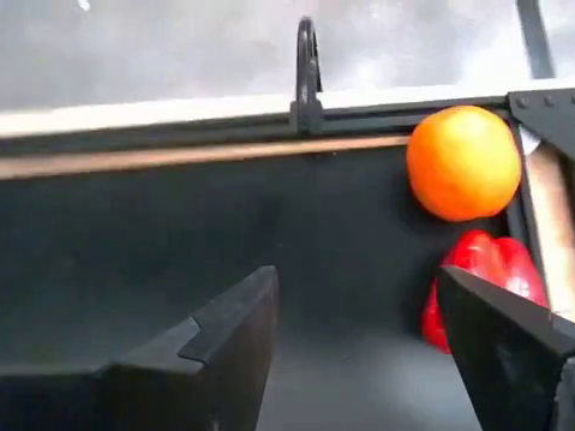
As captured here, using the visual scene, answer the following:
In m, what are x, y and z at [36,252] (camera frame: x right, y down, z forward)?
(-0.202, 0.030, 0.335)

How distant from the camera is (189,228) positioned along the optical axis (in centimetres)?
32.1

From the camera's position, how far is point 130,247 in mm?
325

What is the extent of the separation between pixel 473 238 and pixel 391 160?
0.10 meters

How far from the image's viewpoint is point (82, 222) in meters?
0.34

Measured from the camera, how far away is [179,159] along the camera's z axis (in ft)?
1.12

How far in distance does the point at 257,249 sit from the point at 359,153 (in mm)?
112

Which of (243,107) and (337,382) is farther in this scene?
(243,107)

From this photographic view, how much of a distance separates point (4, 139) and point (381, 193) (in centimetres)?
32.1

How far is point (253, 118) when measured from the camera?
0.33 m

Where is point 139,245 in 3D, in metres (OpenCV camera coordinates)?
(-0.117, 0.024, 0.324)

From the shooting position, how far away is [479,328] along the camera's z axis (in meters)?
0.08

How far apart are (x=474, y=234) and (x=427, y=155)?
0.191 ft

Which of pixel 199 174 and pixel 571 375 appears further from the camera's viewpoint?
pixel 199 174

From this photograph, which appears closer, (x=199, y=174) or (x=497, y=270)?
(x=497, y=270)

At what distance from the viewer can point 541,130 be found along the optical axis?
0.885 ft

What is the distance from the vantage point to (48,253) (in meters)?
0.33
